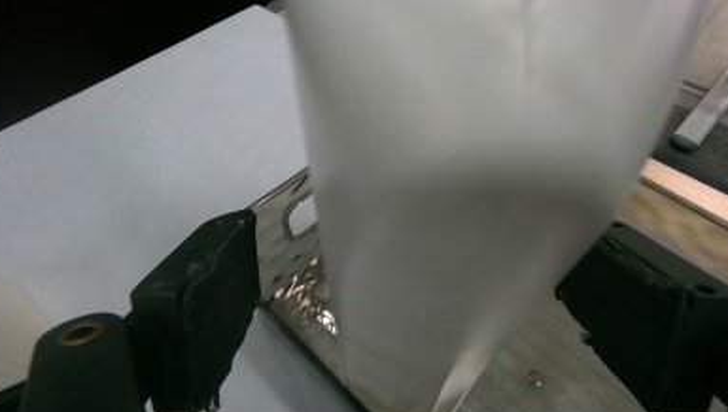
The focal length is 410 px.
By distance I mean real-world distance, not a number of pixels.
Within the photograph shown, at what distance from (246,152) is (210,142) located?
0.031 meters

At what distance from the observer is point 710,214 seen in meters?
0.167

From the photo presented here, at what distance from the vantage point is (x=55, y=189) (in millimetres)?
284

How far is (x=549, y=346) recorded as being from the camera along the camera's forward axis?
208 millimetres

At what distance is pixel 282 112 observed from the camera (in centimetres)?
32.2

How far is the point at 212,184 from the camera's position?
282mm

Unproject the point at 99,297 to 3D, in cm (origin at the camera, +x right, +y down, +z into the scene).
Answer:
(-15.2, 5.3, 23.6)

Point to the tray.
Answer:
[297, 218]

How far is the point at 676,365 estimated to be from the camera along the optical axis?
6.7 cm

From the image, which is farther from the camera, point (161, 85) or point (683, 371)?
point (161, 85)

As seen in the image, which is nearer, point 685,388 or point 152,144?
point 685,388

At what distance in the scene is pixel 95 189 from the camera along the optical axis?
0.929 feet

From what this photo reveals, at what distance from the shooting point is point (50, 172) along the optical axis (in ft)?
0.964

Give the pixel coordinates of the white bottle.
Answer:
[473,201]

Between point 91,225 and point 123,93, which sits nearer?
point 91,225

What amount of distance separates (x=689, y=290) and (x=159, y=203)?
0.282 meters

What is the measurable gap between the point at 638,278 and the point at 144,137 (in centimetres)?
32.8

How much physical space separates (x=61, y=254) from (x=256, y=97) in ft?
0.569

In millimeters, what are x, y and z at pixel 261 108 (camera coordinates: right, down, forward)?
(-80, -77, 325)
